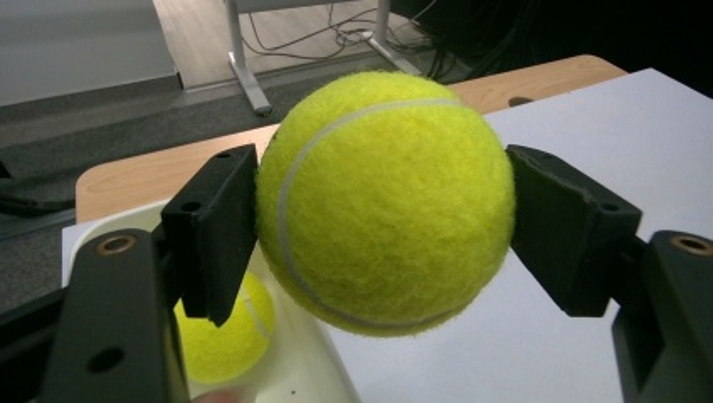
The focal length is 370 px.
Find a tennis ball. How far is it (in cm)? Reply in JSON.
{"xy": [387, 188], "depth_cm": 7.9}
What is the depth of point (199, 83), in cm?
173.5
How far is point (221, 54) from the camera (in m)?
1.94
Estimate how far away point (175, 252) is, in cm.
7.7
